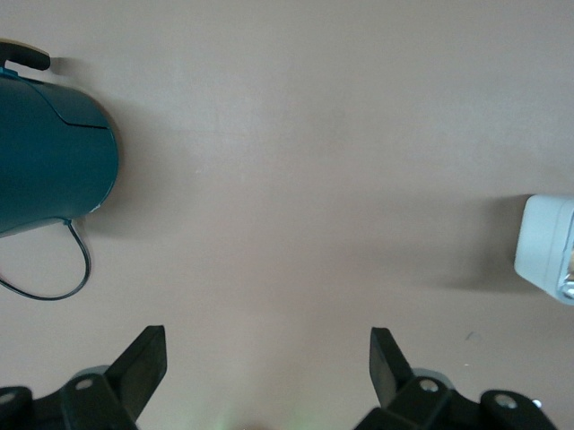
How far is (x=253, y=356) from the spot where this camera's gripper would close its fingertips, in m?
0.545

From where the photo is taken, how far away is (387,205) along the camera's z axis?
0.595m

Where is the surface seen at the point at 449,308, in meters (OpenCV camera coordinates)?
(0.288, 0.162, 0.622)

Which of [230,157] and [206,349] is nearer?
[230,157]

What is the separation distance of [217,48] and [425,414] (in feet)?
1.959

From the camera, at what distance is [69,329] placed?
684 millimetres

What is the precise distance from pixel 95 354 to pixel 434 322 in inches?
26.05

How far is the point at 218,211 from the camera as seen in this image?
61.7 centimetres

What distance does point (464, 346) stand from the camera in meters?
0.634

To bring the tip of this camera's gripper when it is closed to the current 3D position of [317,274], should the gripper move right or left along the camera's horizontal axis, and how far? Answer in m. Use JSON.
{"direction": "right", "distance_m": 0.061}

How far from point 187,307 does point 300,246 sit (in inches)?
9.66

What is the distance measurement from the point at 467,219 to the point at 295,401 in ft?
1.547

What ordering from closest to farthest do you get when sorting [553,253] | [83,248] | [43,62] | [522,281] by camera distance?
[553,253] < [43,62] < [522,281] < [83,248]

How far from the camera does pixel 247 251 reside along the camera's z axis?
24.70 inches

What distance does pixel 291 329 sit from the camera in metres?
0.651

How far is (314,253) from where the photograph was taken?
2.033 ft

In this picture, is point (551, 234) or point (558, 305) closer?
point (551, 234)

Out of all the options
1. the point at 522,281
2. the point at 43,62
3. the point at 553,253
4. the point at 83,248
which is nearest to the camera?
the point at 553,253

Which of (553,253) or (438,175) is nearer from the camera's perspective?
(553,253)

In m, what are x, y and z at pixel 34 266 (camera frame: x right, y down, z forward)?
(-0.491, 0.092, 0.662)

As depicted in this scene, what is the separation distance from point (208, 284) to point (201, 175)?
202 mm

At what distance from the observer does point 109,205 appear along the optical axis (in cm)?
62.9

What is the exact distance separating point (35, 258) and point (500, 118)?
2.839 feet

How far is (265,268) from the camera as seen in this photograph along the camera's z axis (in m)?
0.631

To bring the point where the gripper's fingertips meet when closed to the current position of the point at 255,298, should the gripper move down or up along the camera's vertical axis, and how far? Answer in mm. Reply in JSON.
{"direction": "down", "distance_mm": 86}

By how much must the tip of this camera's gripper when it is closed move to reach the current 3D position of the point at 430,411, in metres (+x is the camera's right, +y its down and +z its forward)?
(0.048, -0.010, -0.071)

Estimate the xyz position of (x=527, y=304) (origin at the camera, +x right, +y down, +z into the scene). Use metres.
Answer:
(0.422, 0.151, 0.611)
